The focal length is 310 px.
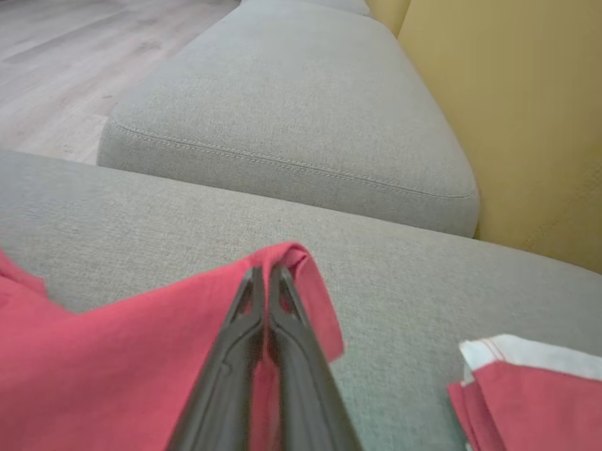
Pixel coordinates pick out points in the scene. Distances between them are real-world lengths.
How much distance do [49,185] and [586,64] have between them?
0.58 meters

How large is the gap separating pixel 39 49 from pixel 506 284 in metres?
1.96

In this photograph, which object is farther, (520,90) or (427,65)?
(427,65)

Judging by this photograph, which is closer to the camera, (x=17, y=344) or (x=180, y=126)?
(x=17, y=344)

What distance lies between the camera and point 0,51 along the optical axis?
4.094ft

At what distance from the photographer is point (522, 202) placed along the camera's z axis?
44.2 cm

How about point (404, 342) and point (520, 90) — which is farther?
point (520, 90)

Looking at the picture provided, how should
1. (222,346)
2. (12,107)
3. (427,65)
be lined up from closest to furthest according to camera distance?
(222,346)
(427,65)
(12,107)

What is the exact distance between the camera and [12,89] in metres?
1.03

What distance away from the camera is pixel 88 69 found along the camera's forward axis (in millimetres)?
1261

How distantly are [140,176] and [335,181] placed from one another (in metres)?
0.23

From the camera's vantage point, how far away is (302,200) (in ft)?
1.35

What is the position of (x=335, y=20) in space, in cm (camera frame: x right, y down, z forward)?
(9.8, -59.6, 95.4)

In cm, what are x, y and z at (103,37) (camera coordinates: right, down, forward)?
(-105.1, -101.4, 158.4)

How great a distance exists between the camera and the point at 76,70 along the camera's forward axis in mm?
1239

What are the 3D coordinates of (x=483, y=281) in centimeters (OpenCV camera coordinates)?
(14.6, 4.6, 26.3)

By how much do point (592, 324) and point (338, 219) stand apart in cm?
21.9

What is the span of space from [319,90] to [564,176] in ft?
1.11

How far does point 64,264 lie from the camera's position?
0.17 m

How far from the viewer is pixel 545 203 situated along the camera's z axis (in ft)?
1.37

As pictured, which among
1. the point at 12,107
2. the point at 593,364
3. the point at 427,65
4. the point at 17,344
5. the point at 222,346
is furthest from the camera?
the point at 12,107

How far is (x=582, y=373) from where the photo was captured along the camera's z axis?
0.16 metres

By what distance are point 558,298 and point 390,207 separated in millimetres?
197
